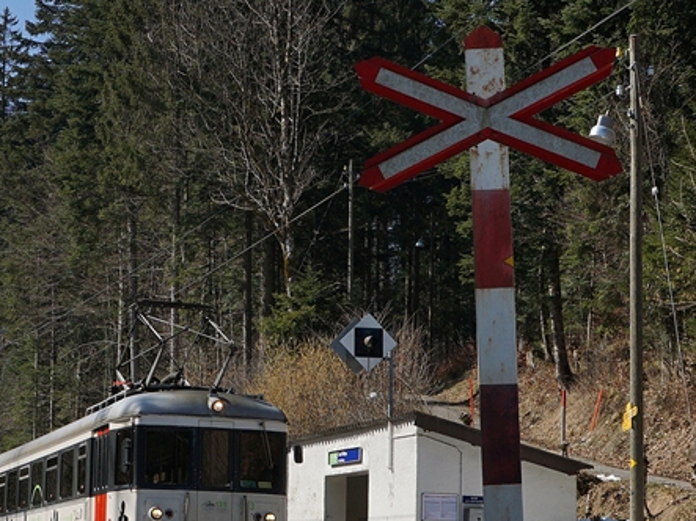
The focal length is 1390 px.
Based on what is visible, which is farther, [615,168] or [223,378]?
[223,378]

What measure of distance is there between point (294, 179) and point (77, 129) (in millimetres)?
17000

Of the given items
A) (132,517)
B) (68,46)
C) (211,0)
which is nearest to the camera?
(132,517)

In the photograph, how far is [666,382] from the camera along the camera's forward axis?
32760 mm

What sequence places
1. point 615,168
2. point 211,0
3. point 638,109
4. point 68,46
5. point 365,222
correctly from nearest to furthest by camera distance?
1. point 615,168
2. point 638,109
3. point 211,0
4. point 365,222
5. point 68,46

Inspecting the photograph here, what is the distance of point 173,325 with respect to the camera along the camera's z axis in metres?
38.1

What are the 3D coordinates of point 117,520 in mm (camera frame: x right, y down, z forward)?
(-3220, 3635, 19138)

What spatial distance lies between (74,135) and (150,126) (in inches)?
334

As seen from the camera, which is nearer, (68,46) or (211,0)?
(211,0)

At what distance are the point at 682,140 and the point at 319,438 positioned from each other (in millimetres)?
16749

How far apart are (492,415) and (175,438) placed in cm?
1363

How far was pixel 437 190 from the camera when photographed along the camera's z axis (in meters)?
48.7

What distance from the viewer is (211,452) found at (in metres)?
19.6

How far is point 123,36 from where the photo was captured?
48.2 m

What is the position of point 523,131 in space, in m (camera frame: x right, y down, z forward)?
(0.74, -0.56, 6.11)

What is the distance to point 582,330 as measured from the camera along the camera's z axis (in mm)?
40320

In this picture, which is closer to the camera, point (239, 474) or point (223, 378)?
point (239, 474)

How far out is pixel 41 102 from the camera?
55541mm

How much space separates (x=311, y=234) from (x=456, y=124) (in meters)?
31.6

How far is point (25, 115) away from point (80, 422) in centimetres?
3785

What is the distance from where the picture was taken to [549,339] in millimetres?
41316

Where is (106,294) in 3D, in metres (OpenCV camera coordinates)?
(-7.61, 1.07, 43.11)

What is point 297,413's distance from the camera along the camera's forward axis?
29.3 meters
